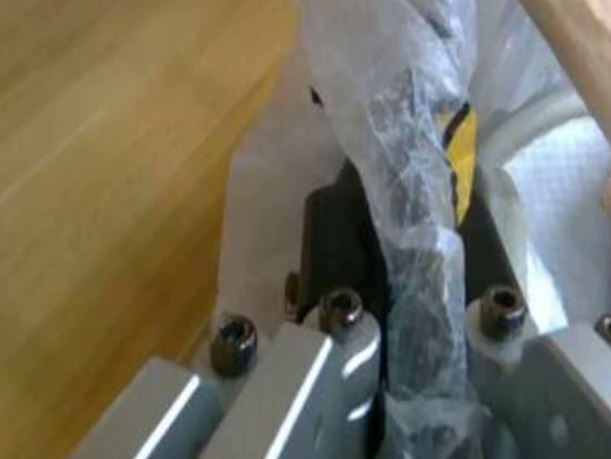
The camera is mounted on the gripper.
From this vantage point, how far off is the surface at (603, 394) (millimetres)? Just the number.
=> 74
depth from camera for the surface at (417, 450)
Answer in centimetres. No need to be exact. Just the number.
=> 10
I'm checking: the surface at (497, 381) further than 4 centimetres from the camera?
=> yes
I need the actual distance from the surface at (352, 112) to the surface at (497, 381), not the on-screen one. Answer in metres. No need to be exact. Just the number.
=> 0.05
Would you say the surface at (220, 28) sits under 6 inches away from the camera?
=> no
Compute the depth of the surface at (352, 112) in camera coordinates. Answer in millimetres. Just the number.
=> 122
